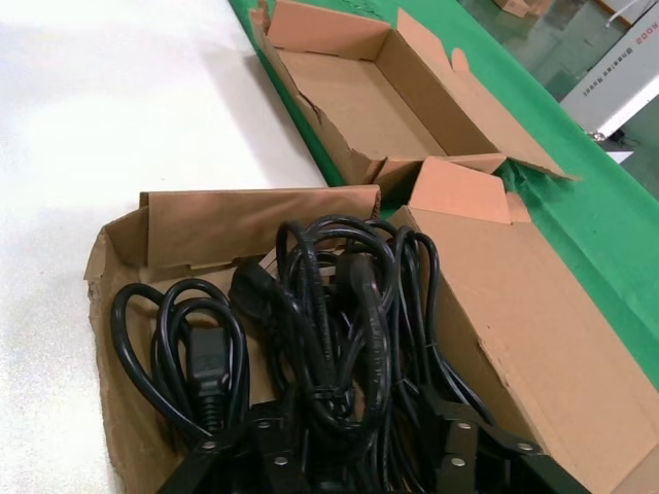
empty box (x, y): [434, 87]
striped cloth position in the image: not found
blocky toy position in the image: not found
